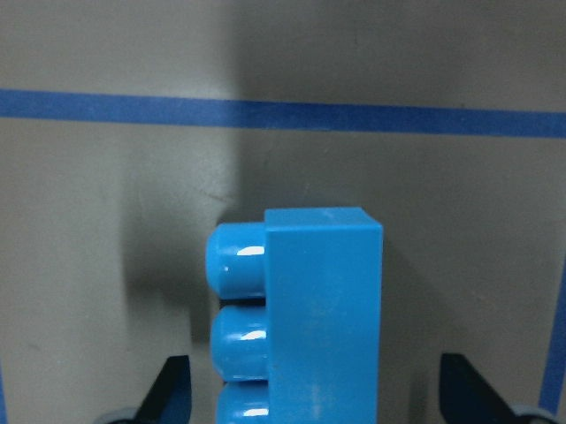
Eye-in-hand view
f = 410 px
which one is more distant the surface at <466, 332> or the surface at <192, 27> The surface at <466, 332>
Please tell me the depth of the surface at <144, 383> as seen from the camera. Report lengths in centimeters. 17.1cm
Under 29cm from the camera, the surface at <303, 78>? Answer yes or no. Yes
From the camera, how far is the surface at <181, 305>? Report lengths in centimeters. 16.5cm
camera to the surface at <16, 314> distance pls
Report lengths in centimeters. 16.2cm
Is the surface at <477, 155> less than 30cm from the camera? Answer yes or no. Yes
